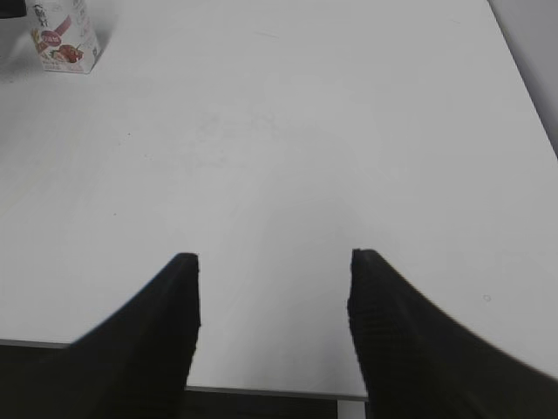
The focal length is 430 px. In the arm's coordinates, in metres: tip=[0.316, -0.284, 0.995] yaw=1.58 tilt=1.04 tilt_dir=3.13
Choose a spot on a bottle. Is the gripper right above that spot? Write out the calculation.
Bottle: pixel (64, 39)
Going straight down, the gripper lands at: (258, 412)
Offset right in the image ≈ -0.207 m
Offset up in the image ≈ 0.344 m
Image right, in the arm's axes = (cos(yaw), sin(yaw)) = (cos(1.58), sin(1.58)) = (-0.009, 1.000)
Image up, in the arm's axes = (-sin(yaw), cos(yaw)) = (-1.000, -0.009)
Move = offset right × image right + offset up × image up = -0.207 × (-0.009, 1.000) + 0.344 × (-1.000, -0.009) = (-0.342, -0.210) m
Goal = tip + move = (0.316, -0.284) + (-0.342, -0.210) = (-0.026, -0.494) m
Distance to move = √((-0.342)² + (-0.210)²) = 0.401 m
Lined up (within 0.02 m)? 0.401 ≥ 0.02, so no
